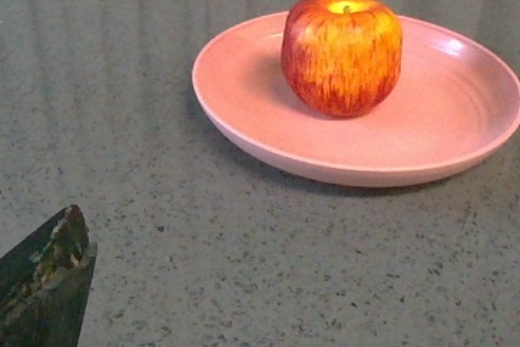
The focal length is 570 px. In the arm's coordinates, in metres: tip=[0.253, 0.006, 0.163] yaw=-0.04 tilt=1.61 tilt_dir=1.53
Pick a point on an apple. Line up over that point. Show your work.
Apple: pixel (341, 55)
Going straight down, the gripper lands: below the picture
Error right in the picture ≈ 0.034 m
Error up in the picture ≈ 0.200 m
Picture right, in the arm's axes = (cos(yaw), sin(yaw)) = (cos(-0.04), sin(-0.04)) = (0.999, -0.040)
Picture up, in the arm's axes = (-sin(yaw), cos(yaw)) = (0.040, 0.999)
Move = error right × picture right + error up × picture up = 0.034 × (0.999, -0.040) + 0.200 × (0.040, 0.999) = (0.042, 0.198) m
Goal = tip + move = (0.253, 0.006) + (0.042, 0.198) = (0.295, 0.204) m
Distance to move = √(0.042² + 0.198²) = 0.202 m
Lined up already (within 0.02 m)? 0.202 ≥ 0.02, so no
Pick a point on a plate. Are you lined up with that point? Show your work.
Plate: pixel (453, 116)
Going straight down, the gripper lands: below the picture
Error right in the picture ≈ 0.107 m
Error up in the picture ≈ 0.214 m
Picture right, in the arm's axes = (cos(yaw), sin(yaw)) = (cos(-0.04), sin(-0.04)) = (0.999, -0.040)
Picture up, in the arm's axes = (-sin(yaw), cos(yaw)) = (0.040, 0.999)
Move = error right × picture right + error up × picture up = 0.107 × (0.999, -0.040) + 0.214 × (0.040, 0.999) = (0.115, 0.210) m
Goal = tip + move = (0.253, 0.006) + (0.115, 0.210) = (0.368, 0.216) m
Distance to move = √(0.115² + 0.210²) = 0.239 m
Lined up (within 0.02 m)? 0.239 ≥ 0.02, so no
